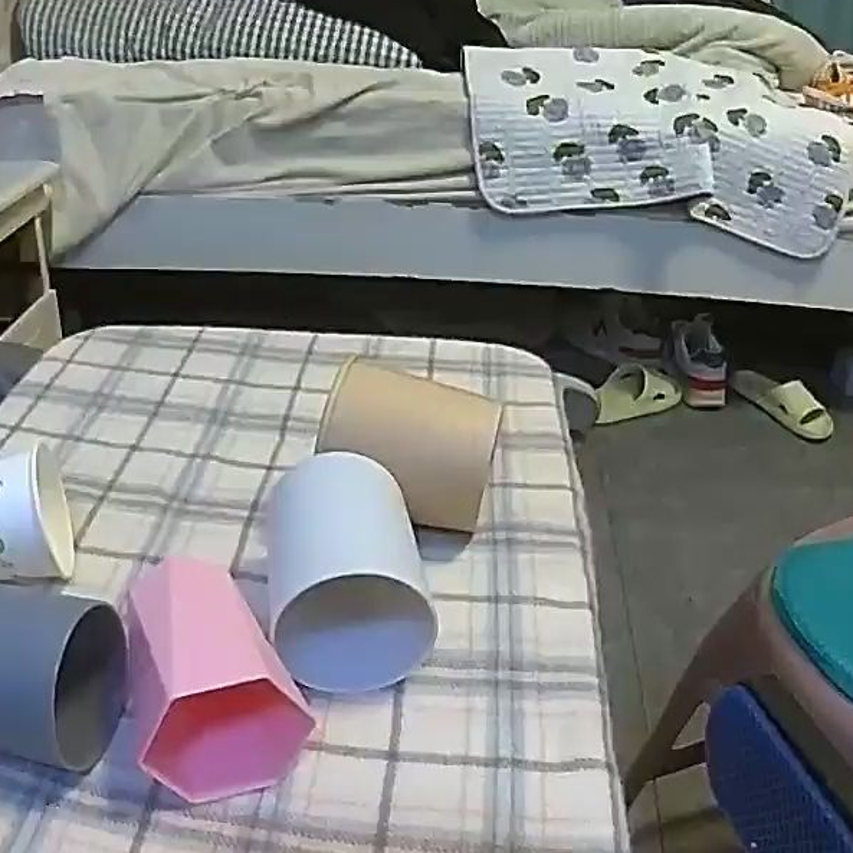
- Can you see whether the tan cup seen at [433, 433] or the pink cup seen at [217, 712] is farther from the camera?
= tan cup
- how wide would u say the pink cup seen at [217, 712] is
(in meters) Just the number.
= 0.057
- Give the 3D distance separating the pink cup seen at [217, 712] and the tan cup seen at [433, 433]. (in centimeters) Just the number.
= 18.8
